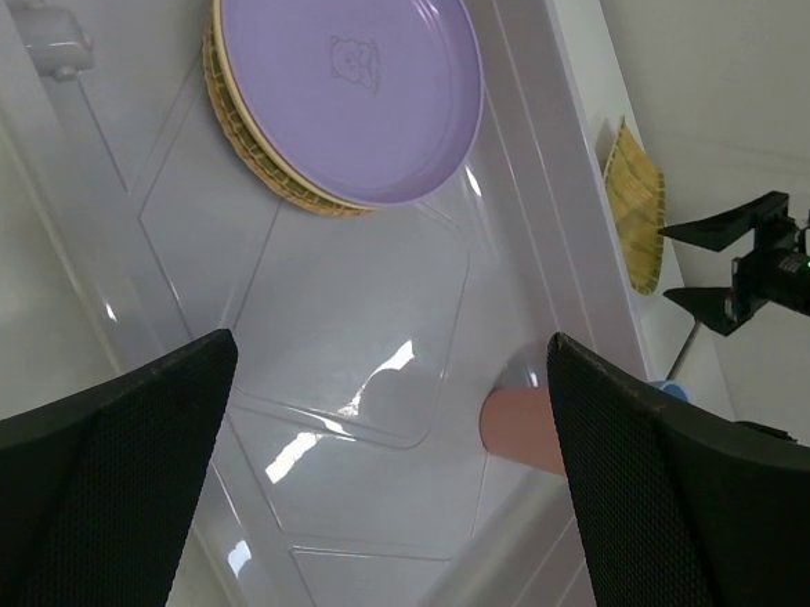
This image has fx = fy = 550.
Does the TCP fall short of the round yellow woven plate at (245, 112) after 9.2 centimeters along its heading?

Yes

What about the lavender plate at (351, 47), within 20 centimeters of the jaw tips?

No

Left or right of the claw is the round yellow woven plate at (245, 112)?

Left

